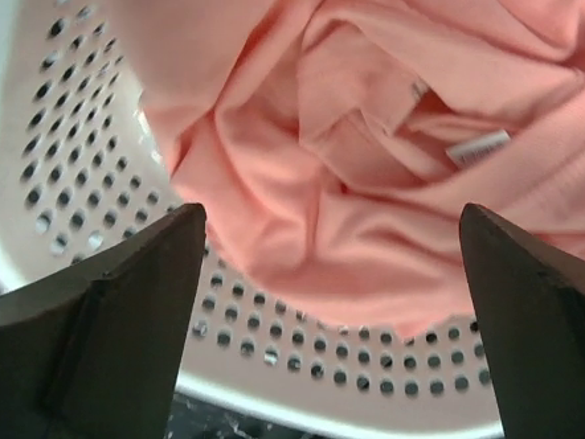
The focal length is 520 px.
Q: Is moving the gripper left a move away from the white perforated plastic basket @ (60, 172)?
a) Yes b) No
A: b
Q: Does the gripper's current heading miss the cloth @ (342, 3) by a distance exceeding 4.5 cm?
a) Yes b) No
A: b
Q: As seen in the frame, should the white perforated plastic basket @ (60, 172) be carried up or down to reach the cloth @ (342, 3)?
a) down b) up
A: b
